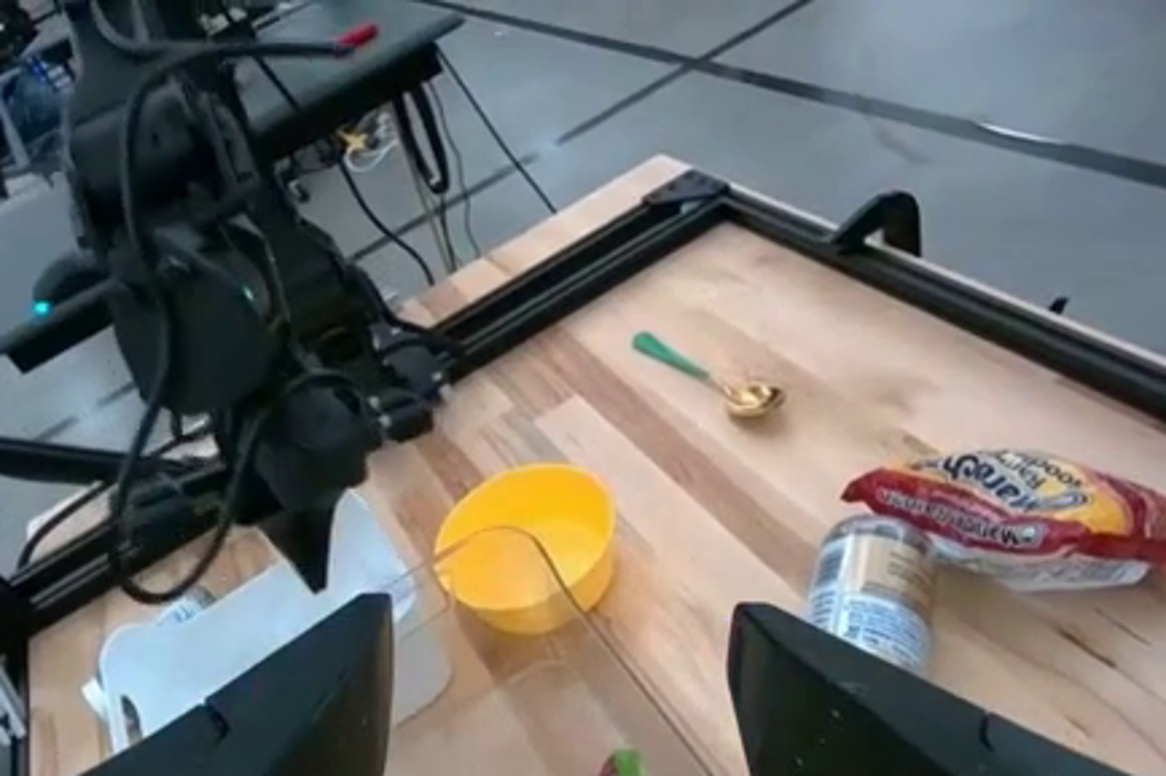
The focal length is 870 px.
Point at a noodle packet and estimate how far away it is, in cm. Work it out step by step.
Location: (1035, 522)
Endpoints: (1016, 589), (1057, 458)
Apparent size = √((1057 − 1016)² + (589 − 458)²) = 137 px
True size ≈ 6.8 cm
Depth = focal length × true size ÷ apparent size = 870 × 6.8 ÷ 137 = 43.2 cm
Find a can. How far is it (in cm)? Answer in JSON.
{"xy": [869, 602], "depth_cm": 41.9}
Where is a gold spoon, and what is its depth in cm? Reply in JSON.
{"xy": [748, 398], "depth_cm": 61.7}
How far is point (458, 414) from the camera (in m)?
0.745
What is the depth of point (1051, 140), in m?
2.160
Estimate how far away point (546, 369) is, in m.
0.745
